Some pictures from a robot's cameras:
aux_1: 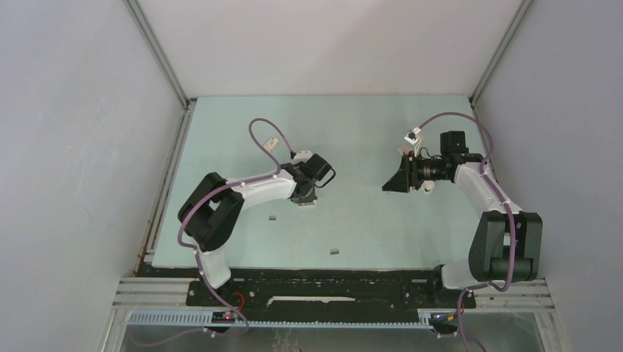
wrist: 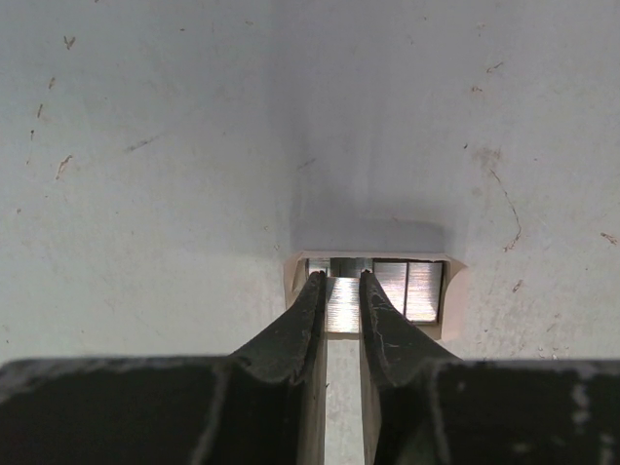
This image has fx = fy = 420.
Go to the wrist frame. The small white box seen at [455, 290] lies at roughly 154 mm from the camera.
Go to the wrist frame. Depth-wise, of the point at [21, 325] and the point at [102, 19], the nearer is the point at [102, 19].
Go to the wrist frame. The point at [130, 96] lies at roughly 149 mm from the camera.
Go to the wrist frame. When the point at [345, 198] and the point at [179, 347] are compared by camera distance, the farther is the point at [179, 347].
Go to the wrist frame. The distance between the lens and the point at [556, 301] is 156 mm.
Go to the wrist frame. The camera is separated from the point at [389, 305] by 108 mm.
